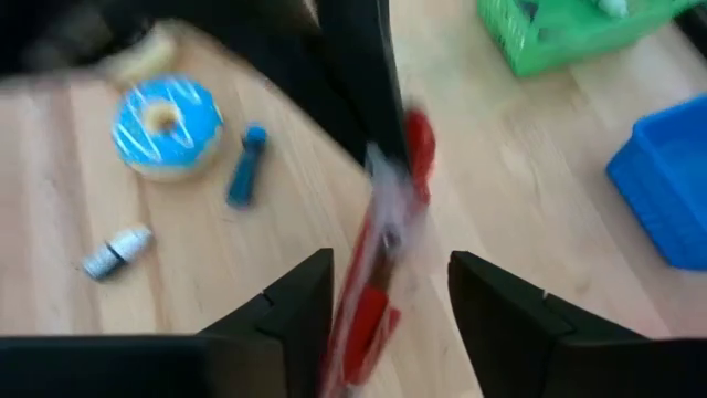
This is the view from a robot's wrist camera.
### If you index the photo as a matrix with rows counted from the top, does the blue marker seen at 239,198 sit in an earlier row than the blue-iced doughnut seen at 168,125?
no

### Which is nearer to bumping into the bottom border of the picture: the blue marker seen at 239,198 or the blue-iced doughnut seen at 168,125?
the blue marker

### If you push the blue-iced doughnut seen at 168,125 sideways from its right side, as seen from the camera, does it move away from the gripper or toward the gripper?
away from the gripper

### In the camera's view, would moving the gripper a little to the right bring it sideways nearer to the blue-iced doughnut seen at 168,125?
no

